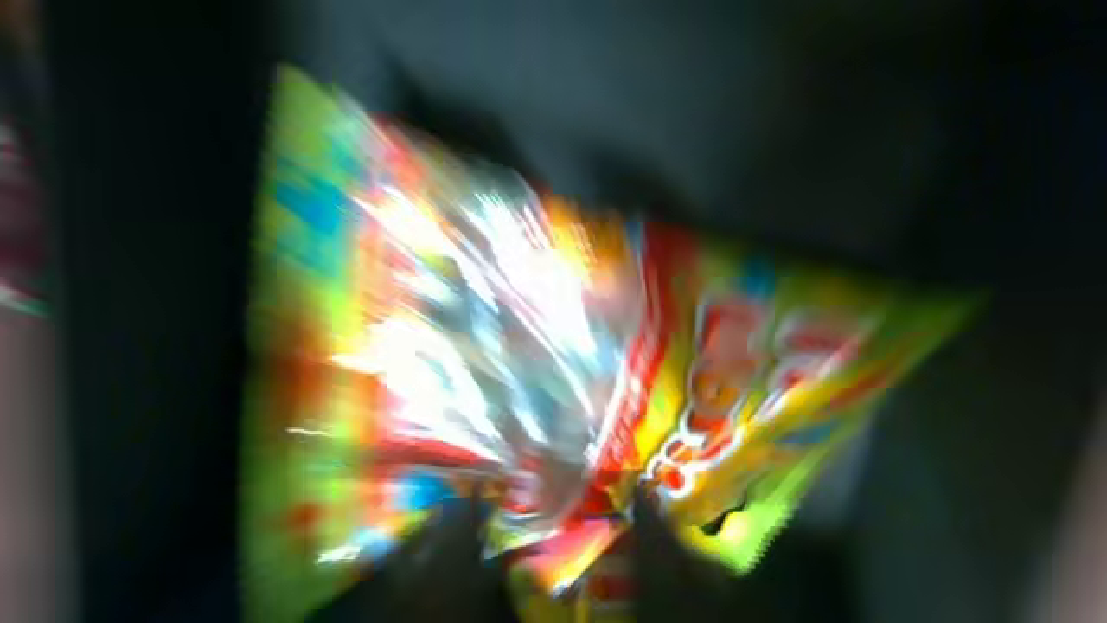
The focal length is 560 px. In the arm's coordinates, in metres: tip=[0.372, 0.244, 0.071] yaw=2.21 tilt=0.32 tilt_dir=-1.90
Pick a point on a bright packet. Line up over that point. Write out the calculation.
Bright packet: at (571, 346)
Spot straight below the gripper: (587, 408)
Error right in the image ~ -0.004 m
Error up in the image ~ 0.016 m
Image right, in the arm's axes = (cos(yaw), sin(yaw)) = (cos(2.21), sin(2.21)) = (-0.597, 0.803)
Image up, in the arm's axes = (-sin(yaw), cos(yaw)) = (-0.803, -0.597)
Move = error right * image right + error up * image up = -0.004 * (-0.597, 0.803) + 0.016 * (-0.803, -0.597) = (-0.010, -0.013) m
New position = tip + move = (0.372, 0.244) + (-0.010, -0.013) = (0.362, 0.231) m
Distance to move = sqrt((-0.010)**2 + (-0.013)**2) = 0.016 m
Lined up before the move (within 0.02 m)? 0.016 < 0.02, so yes
